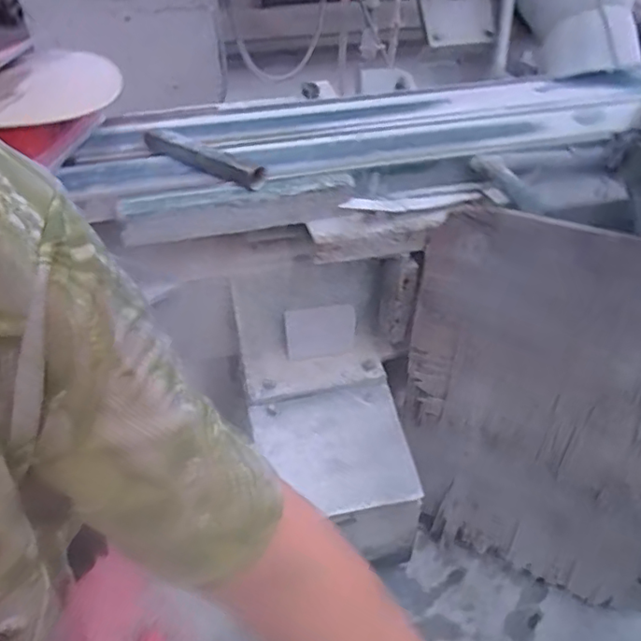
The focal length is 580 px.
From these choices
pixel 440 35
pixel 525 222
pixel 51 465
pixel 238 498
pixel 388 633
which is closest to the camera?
pixel 51 465

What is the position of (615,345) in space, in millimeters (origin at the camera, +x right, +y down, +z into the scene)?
(444, 37, 873)

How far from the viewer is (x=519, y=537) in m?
1.159

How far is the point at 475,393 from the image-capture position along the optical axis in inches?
41.28

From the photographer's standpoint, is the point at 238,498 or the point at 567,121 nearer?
the point at 238,498

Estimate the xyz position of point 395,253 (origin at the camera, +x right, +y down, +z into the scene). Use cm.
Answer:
(12.5, -11.1, 96.1)

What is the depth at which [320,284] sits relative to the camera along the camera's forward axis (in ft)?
3.478

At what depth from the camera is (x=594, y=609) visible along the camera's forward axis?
1132 millimetres

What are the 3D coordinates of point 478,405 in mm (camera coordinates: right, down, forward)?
(289, 156, 1058)

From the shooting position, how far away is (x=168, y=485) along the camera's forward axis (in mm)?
231

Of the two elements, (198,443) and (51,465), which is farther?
(198,443)

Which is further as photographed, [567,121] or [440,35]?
[440,35]

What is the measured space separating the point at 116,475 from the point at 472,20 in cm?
138.9

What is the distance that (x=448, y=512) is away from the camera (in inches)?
47.98

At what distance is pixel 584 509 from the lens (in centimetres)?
105.9

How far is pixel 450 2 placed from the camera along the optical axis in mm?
1326

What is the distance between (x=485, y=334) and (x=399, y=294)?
163mm

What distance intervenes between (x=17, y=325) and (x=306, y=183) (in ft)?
2.587

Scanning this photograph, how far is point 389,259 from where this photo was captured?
1004 mm

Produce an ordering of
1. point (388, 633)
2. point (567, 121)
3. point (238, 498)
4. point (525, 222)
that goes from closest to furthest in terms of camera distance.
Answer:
point (238, 498), point (388, 633), point (525, 222), point (567, 121)

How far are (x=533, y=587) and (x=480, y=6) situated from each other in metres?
1.267

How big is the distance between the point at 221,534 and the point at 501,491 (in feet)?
3.268

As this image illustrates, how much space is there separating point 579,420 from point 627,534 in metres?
0.249
